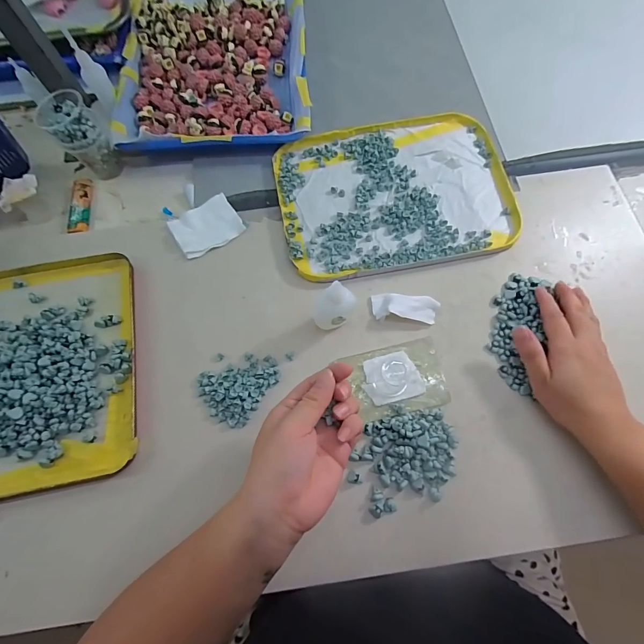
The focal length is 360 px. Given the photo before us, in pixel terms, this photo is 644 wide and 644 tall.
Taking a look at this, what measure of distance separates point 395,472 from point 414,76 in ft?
1.74

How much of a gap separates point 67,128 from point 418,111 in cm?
43.8

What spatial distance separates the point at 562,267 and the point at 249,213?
37.5cm

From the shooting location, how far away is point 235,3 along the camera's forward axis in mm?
545

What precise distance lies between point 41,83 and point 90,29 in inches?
4.08

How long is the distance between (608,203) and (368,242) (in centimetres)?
30.2

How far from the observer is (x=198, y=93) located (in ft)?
1.63

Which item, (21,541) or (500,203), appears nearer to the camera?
(21,541)

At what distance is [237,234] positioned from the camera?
17.05 inches

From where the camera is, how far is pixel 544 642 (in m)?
0.27

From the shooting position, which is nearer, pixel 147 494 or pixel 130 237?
pixel 147 494

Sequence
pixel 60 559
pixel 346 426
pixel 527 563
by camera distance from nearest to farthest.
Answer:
pixel 346 426 < pixel 60 559 < pixel 527 563

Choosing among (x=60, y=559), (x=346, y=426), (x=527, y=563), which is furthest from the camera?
(x=527, y=563)

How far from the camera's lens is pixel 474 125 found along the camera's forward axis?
0.47m

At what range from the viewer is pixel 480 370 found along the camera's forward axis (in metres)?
0.38

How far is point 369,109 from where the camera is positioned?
512mm

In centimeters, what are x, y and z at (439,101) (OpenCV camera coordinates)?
(16.2, -30.2, 49.6)

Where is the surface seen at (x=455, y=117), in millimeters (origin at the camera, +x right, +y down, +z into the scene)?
(175, -269, 475)

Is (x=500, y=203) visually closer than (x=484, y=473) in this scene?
No

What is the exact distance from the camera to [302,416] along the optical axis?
27.0 centimetres

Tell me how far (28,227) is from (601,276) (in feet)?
2.31

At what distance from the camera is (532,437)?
1.157 ft

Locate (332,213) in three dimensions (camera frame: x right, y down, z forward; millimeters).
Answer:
(13, -132, 440)
